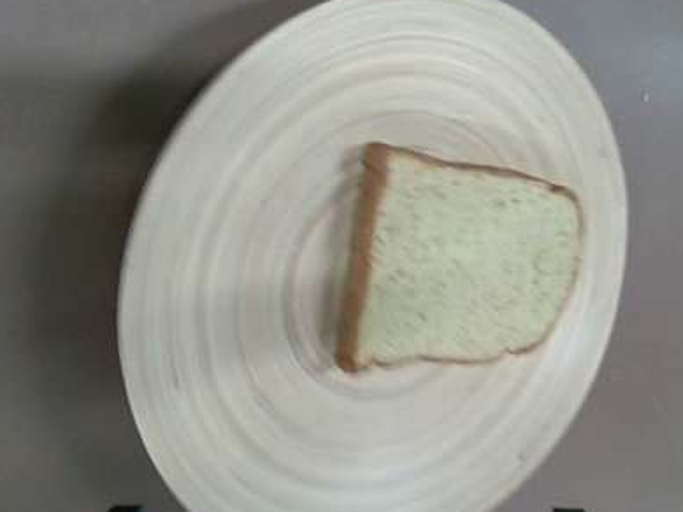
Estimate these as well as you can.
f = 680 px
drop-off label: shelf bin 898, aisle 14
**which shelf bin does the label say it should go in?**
the label says shelf bin 898.

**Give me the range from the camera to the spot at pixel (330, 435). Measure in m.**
0.367 meters

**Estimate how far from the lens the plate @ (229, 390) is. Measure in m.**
0.327 meters

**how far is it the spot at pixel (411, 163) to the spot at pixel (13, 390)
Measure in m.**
0.208 meters

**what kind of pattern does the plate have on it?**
it has rings going round and round, one inside another.

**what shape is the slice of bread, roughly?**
roughly square with some rounded corners

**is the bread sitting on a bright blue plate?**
no, the plate is a pale cream colour

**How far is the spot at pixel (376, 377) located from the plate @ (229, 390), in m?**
0.091 meters

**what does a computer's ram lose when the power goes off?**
the data stored in it

